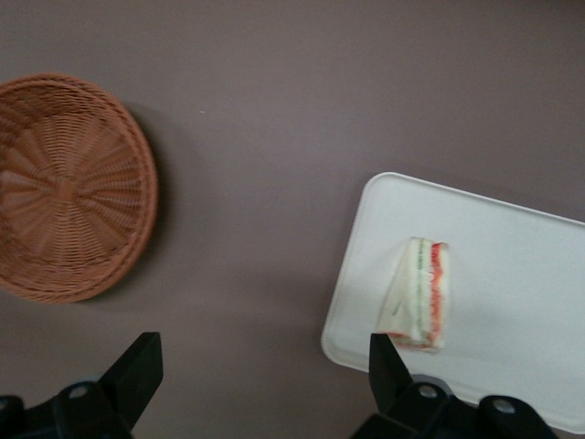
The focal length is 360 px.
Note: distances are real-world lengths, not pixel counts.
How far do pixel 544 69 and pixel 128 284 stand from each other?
0.623 metres

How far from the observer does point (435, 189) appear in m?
0.463

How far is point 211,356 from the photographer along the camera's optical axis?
0.500 meters

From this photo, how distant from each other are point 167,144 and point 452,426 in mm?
479

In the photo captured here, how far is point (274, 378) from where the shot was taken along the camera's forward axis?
19.47 inches

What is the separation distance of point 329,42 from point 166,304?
0.421 metres

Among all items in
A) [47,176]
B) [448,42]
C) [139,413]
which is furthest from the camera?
[47,176]

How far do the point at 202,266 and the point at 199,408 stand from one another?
0.205m

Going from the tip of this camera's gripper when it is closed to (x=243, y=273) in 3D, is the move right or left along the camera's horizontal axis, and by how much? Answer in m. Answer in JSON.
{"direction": "left", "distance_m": 0.059}

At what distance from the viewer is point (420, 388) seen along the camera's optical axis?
105mm

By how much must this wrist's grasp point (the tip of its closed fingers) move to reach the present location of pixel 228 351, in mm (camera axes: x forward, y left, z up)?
(334, 81, -127)

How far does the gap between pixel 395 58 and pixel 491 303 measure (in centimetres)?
34.5

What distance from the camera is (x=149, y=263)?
1.640 feet

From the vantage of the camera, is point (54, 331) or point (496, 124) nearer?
point (496, 124)

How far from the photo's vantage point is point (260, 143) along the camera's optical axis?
48.0 cm

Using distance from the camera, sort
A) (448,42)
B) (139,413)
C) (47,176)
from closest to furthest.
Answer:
(139,413) < (448,42) < (47,176)

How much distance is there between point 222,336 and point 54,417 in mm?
418

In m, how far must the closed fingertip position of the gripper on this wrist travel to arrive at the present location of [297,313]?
0.332

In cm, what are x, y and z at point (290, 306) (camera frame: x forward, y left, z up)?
(48.8, 0.7, -11.4)

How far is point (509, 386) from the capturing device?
1.533 ft

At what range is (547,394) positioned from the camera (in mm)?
464

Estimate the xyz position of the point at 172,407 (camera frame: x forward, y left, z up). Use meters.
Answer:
(0.509, 0.177, -0.264)

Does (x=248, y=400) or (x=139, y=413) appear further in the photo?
(x=248, y=400)

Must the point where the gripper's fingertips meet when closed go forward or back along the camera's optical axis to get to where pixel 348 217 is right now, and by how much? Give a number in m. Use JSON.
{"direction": "forward", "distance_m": 0.312}

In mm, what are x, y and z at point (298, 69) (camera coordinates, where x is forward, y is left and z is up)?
(470, -5, 206)

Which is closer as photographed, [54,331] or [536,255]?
[536,255]

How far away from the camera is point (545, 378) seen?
0.463 metres
